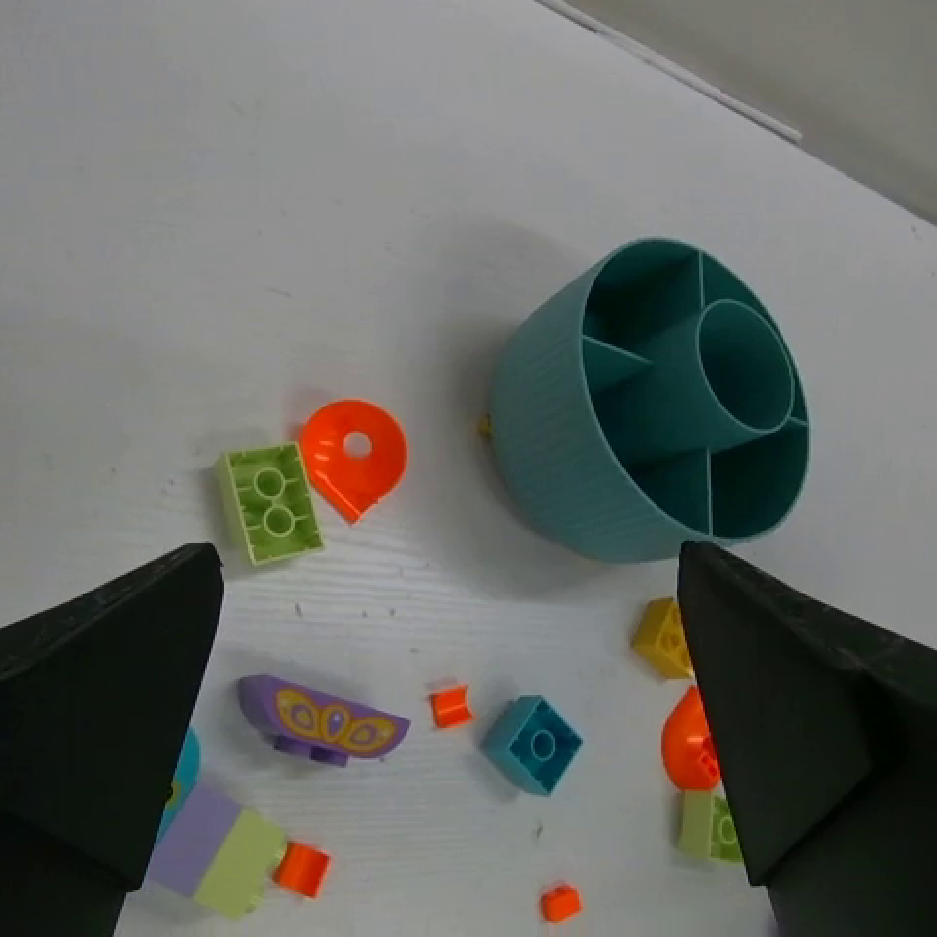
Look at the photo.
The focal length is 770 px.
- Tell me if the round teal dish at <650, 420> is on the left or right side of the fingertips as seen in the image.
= right
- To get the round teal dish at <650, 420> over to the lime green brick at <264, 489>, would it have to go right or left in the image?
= left
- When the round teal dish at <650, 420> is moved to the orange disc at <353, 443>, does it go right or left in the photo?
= left
